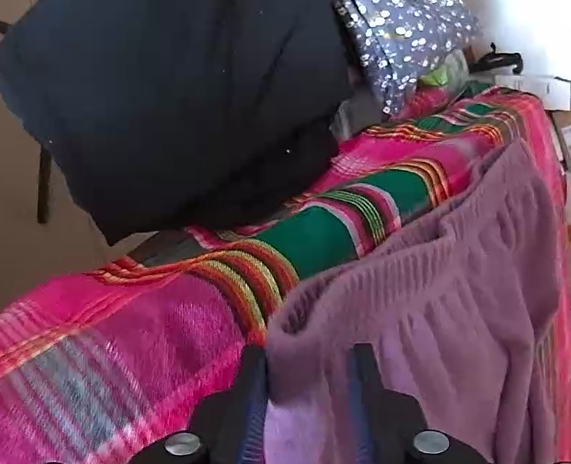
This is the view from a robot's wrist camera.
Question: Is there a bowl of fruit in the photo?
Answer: No, there isn't.

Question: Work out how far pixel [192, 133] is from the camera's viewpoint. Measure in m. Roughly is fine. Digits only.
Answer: 0.25

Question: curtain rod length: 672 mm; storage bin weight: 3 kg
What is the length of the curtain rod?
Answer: 672 mm

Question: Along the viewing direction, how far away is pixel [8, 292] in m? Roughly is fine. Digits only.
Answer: 0.71

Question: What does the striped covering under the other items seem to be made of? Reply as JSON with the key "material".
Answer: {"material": "woven fabric"}

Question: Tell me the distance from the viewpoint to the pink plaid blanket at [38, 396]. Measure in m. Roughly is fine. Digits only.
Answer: 0.10

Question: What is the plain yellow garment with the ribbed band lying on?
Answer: The garment with the ribbed band is mauve, not yellow, and it is lying on a colorful striped cloth.

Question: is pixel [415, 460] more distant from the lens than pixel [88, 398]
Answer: No.

